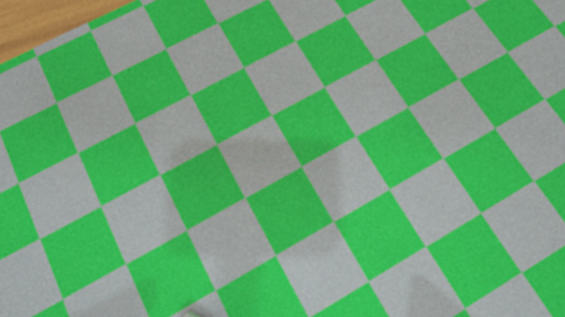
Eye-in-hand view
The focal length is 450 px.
<question>i need the depth for the surface at x=33, y=253
Use centimetres.</question>
<answer>19.6 cm</answer>
<question>i need the depth for the surface at x=216, y=197
Use centimetres.</question>
<answer>19.5 cm</answer>
<question>i need the depth for the surface at x=314, y=285
Use centimetres.</question>
<answer>18.2 cm</answer>
<question>i need the depth for the surface at x=289, y=262
Use centimetres.</question>
<answer>18.5 cm</answer>
<question>i need the depth for the surface at x=391, y=234
Use centimetres.</question>
<answer>18.4 cm</answer>
<question>i need the depth for the surface at x=58, y=316
Use centimetres.</question>
<answer>18.8 cm</answer>
<question>depth of the surface at x=300, y=126
Use centimetres.</question>
<answer>20.1 cm</answer>
